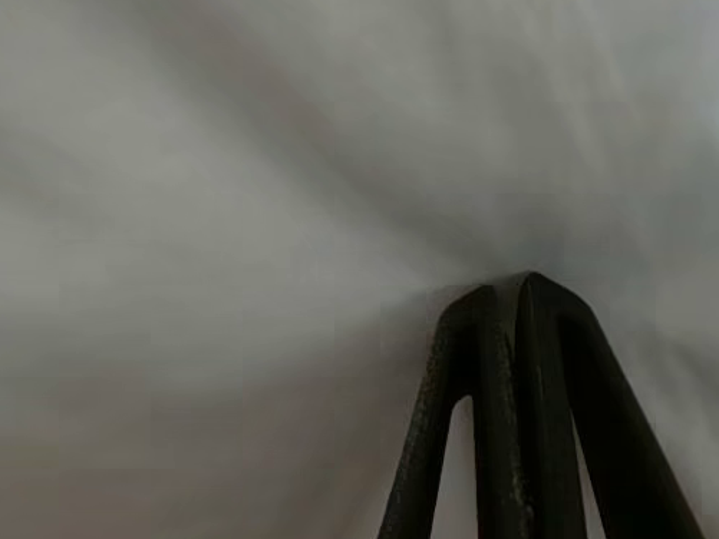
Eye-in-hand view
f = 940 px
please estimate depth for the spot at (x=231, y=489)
The depth is 16.3 centimetres.
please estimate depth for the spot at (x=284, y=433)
The depth is 15.7 centimetres.
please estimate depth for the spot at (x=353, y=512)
The depth is 15.9 centimetres.
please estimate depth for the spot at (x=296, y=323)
The depth is 15.0 centimetres.
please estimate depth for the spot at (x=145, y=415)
The depth is 15.8 centimetres.
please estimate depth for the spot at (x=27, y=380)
The depth is 15.8 centimetres.
